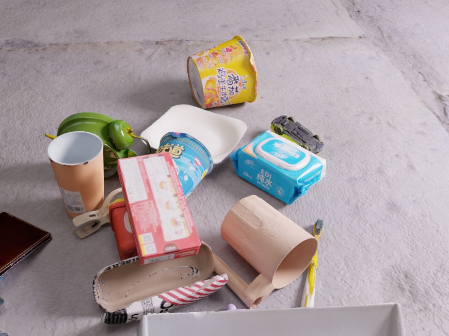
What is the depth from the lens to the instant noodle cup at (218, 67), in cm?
90.1
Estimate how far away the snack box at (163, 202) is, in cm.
58.1
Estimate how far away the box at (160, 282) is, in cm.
55.9
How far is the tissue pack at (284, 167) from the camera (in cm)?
73.5
